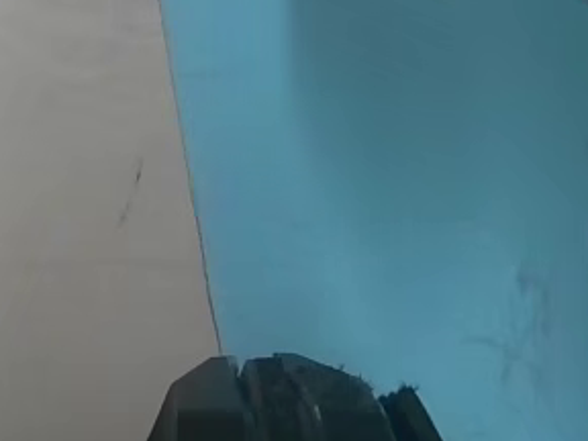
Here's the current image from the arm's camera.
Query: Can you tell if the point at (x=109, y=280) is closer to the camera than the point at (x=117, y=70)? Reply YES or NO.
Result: YES
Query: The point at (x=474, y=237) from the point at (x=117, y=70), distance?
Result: 72 mm
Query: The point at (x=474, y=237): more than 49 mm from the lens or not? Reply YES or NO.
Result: YES
